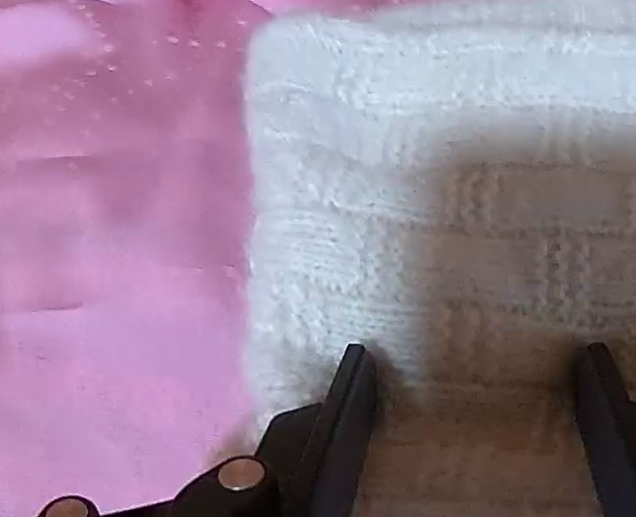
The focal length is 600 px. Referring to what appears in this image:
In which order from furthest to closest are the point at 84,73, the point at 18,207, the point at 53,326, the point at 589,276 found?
1. the point at 84,73
2. the point at 18,207
3. the point at 53,326
4. the point at 589,276

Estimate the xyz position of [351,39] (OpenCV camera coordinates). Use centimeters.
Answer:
(0.7, -5.6, 14.9)

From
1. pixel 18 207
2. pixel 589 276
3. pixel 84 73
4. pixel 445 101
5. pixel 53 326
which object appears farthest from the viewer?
pixel 84 73

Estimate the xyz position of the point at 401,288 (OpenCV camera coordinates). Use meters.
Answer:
(0.017, 0.006, 0.125)

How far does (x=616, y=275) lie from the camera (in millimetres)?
115

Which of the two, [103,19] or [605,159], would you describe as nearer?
[605,159]

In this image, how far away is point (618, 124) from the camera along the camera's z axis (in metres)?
0.124

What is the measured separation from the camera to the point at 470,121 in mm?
134

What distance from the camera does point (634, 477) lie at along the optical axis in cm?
7.4

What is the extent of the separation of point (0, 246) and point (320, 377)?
0.436 ft

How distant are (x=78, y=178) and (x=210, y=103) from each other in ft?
0.176

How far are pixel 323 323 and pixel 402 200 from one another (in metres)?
0.032

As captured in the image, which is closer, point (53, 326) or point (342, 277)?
point (342, 277)

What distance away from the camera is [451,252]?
4.94 inches

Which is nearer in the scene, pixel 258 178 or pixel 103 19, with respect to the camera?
pixel 258 178

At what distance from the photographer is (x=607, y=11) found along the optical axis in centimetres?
17.3

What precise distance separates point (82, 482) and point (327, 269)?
0.272 ft

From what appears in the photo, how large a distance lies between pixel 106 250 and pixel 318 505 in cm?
12.0

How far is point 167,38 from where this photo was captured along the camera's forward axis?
23.8 cm

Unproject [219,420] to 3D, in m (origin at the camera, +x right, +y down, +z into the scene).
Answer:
(-0.024, 0.038, 0.137)

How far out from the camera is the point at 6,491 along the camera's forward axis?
0.453 ft

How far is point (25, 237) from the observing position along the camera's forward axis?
7.42 inches

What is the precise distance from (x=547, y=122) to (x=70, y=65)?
21.1 cm
